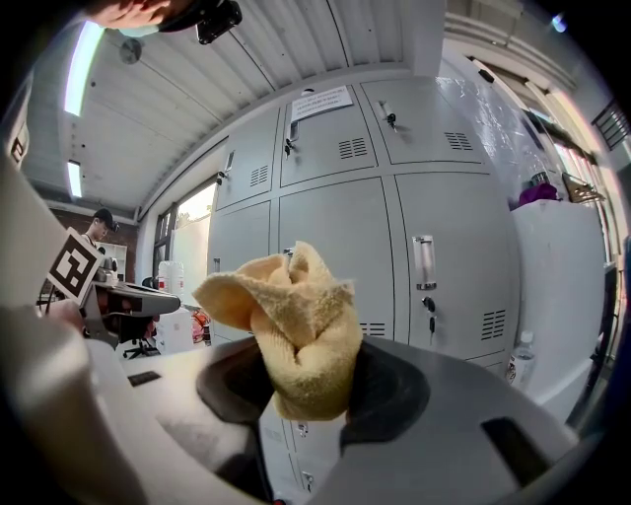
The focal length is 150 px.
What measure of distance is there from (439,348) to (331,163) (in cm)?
49.0

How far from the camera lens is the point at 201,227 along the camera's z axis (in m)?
1.71

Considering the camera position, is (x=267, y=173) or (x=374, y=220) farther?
(x=267, y=173)

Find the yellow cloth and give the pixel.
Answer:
(294,319)

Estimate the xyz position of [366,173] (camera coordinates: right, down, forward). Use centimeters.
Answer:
(11.9, -19.4, 31.3)

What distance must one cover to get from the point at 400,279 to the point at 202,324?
1.94 meters

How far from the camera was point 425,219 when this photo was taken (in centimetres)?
26.1

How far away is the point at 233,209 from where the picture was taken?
44.4 centimetres

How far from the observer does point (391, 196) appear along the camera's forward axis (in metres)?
0.29

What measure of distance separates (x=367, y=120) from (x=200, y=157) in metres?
2.16

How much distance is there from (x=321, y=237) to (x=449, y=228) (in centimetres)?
27.4

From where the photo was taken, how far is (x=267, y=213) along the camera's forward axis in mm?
392

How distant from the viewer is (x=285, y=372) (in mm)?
57

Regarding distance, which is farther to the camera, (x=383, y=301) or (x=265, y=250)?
(x=265, y=250)

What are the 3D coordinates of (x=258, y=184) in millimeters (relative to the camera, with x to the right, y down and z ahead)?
(-174, -220, 419)

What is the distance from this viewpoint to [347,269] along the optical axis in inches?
12.03

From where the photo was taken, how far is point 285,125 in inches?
16.61

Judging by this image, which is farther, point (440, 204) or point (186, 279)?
point (186, 279)
